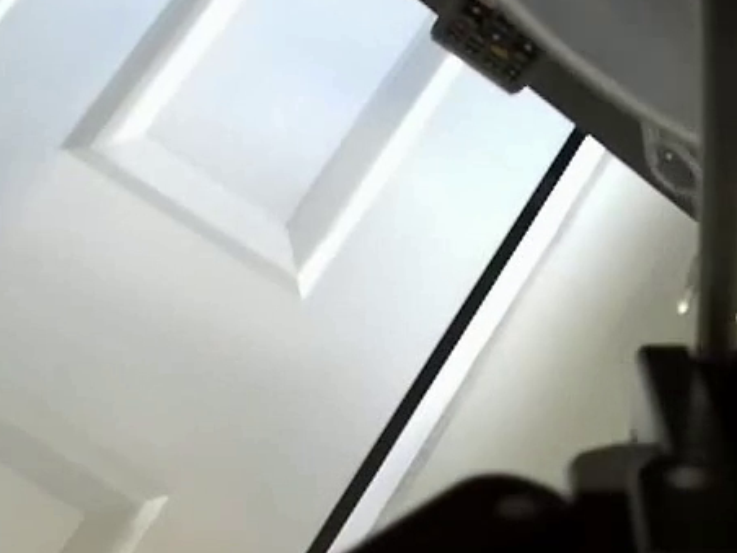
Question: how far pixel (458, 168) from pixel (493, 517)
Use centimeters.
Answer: 85.0cm.

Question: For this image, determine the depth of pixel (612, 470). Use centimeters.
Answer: 13.9cm.

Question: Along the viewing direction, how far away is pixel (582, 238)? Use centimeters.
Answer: 88.8cm.

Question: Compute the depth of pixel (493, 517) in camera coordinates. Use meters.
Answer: 0.117m.

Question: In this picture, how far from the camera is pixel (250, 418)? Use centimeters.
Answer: 92.2cm.

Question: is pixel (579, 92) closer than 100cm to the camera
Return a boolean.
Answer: True

